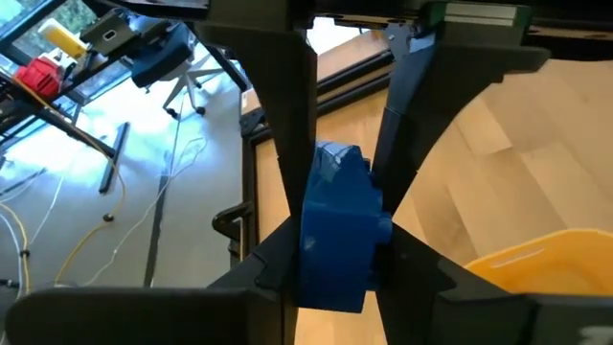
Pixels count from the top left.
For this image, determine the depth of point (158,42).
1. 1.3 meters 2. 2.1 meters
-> 2.
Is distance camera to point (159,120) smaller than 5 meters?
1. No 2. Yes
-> 2.
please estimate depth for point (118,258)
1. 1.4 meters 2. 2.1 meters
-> 2.
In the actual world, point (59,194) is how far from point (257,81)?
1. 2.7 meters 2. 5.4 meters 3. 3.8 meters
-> 3.
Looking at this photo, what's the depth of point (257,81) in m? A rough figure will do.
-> 0.1 meters.
